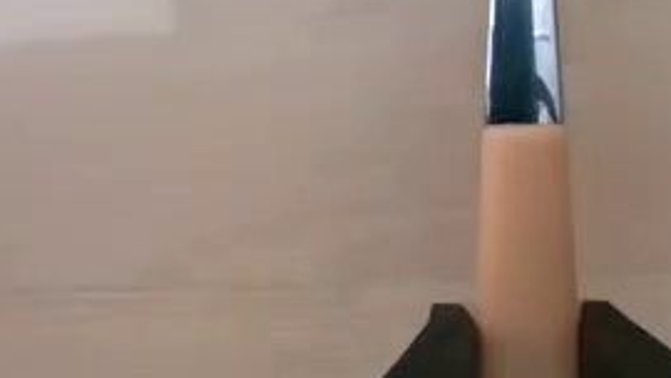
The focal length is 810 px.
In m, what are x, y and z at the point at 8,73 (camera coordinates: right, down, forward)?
(-0.053, -0.019, 0.139)

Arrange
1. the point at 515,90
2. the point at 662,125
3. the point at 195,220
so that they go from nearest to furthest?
the point at 515,90
the point at 662,125
the point at 195,220

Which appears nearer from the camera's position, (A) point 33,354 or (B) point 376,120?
(B) point 376,120

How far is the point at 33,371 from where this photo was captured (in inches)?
6.05

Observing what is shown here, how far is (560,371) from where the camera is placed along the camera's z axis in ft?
0.30

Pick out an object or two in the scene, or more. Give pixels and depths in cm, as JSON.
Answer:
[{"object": "silver-tined fork", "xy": [523, 120], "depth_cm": 9.2}]

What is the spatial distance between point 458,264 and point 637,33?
0.147 ft

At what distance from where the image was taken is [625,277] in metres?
0.12

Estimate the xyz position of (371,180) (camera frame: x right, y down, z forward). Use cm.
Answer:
(0.6, -0.1, 12.8)

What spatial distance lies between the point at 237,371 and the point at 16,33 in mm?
66

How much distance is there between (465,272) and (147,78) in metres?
0.06

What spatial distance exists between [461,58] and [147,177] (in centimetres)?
5.5

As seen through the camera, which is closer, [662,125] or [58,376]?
[662,125]

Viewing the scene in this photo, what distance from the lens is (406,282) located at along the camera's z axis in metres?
0.13

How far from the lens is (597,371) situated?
3.21 inches

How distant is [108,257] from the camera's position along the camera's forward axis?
143 mm

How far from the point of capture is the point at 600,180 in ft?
0.39

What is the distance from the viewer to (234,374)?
143 mm
